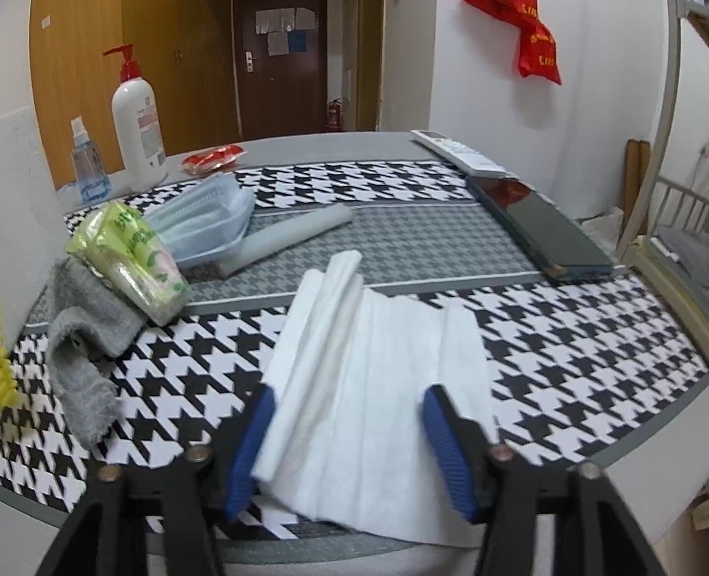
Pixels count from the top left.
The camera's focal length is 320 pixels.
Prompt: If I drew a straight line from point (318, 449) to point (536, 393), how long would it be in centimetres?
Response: 10 centimeters

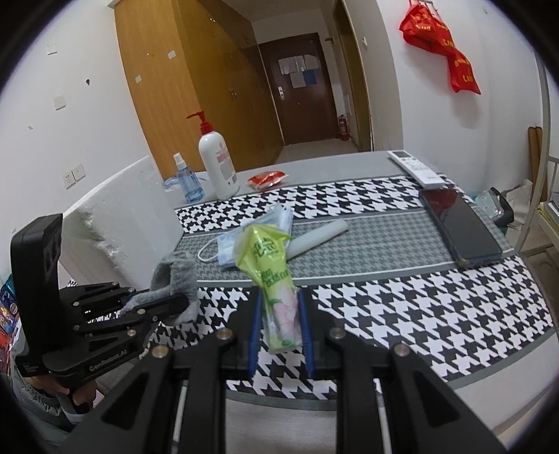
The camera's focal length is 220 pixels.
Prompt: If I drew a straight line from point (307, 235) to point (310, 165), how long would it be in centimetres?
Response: 29 centimeters

